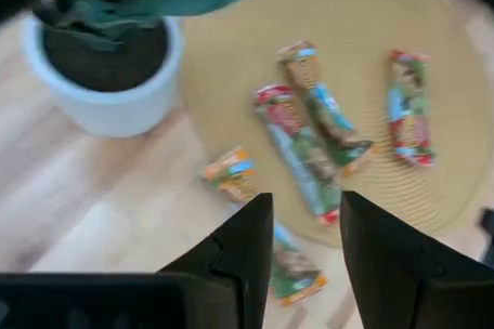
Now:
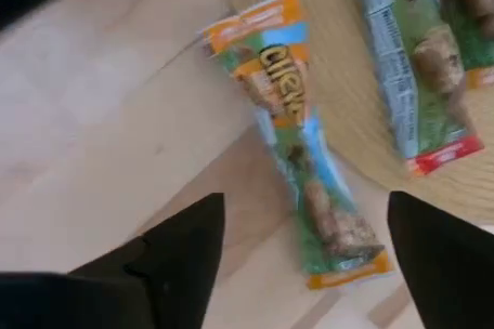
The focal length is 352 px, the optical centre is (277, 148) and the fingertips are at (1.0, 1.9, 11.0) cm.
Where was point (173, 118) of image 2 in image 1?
[191, 217]
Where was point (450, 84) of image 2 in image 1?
[327, 175]
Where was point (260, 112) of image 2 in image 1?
[236, 205]
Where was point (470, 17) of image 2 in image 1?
[330, 141]
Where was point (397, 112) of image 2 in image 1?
[307, 193]
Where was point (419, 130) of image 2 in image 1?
[320, 200]
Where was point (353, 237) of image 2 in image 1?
[300, 266]
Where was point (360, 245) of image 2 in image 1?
[305, 270]
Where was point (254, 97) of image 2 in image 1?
[232, 199]
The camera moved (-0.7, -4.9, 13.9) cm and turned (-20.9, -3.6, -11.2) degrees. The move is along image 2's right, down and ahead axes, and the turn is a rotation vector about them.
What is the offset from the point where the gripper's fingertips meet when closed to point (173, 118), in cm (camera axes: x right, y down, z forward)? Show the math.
Same point in image 1: (191, 217)
Lens distortion: small
With the camera's turn undone = (191, 217) rotated by (20.9, 3.6, 11.2) degrees = (215, 72)
Shift in y = 72 - 118 = -46 px
Pixels from centre = 72 - 148 = -76 px
Depth = (focal length · move down - pixels from centre · move ahead) / shift = (352 · (-4.9) - (-76) · 13.9) / (-46) = (-1724.8 - (-1056.4)) / (-46) = -668.4 / (-46) = 14.5 cm
Right of the camera = (x - centre x) · depth / focal length = (173 - 277) · 14.5 / 352 = -4.3 cm
Down from the camera = (y - centre y) · depth / focal length = (118 - 148) · 14.5 / 352 = -1.2 cm
From the fingertips = (right, down, depth) - fingertips = (-4.3, -1.2, 14.5) - (1.0, 1.9, 11.0) = (-5.3, -3.1, 3.5) cm
Would the fingertips close on that exact spot? no
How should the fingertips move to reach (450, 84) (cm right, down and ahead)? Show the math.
Same point in image 1: (327, 175)
Lens distortion: small
With the camera's turn undone = (327, 175) rotated by (20.9, 3.6, 11.2) degrees = (359, 56)
Shift in x = 359 - 450 = -91 px
Pixels from centre = 359 - 277 = 82 px
Depth = (focal length · move right - pixels from centre · move ahead) / shift = (352 · (-0.7) - 82 · 13.9) / (-91) = (-246.4 - 1139.8) / (-91) = -1386.2 / (-91) = 15.2 cm
Right of the camera = (x - centre x) · depth / focal length = (450 - 277) · 15.2 / 352 = 7.5 cm
Down from the camera = (y - centre y) · depth / focal length = (84 - 148) · 15.2 / 352 = -2.8 cm
From the fingertips = (right, down, depth) - fingertips = (7.5, -2.8, 15.2) - (1.0, 1.9, 11.0) = (6.5, -4.7, 4.2) cm
Would the fingertips close on that exact spot? no
